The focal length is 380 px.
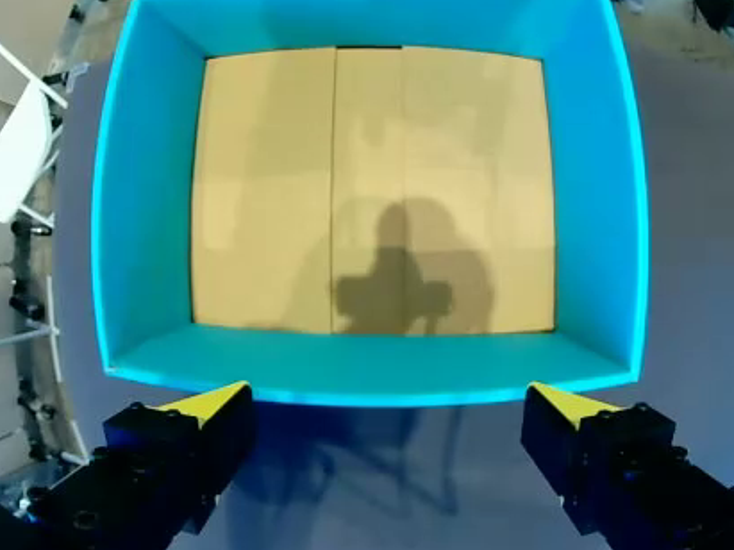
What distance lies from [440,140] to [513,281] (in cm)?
14.7

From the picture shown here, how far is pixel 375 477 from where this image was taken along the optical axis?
36.2 cm

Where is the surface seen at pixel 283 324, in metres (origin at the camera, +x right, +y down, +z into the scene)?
(-0.079, 0.047, 0.348)

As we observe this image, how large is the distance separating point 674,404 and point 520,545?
26.2 cm

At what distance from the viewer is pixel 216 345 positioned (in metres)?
0.291

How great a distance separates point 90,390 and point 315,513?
0.323 meters

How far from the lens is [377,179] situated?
0.333 meters

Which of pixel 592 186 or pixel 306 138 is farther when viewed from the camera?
pixel 306 138

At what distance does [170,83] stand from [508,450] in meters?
0.493

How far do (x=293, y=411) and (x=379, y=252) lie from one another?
182 millimetres

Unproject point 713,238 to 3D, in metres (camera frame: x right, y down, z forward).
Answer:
(0.424, -0.035, 0.317)

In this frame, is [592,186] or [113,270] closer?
[113,270]

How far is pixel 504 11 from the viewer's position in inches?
9.47

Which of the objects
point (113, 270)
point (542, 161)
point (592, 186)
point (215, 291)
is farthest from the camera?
point (215, 291)

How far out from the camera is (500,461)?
1.158 feet

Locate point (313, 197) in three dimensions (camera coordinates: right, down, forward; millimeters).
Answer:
(-49, -70, 338)

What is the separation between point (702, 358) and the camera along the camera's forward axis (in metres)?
0.328

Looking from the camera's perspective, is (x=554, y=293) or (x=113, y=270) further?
(x=554, y=293)

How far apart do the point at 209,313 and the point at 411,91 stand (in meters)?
0.290

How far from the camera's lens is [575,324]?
0.291 metres

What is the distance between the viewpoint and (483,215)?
32.9 centimetres

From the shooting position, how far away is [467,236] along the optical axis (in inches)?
13.06

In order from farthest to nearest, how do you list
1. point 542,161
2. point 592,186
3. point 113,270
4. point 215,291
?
point 215,291, point 542,161, point 592,186, point 113,270
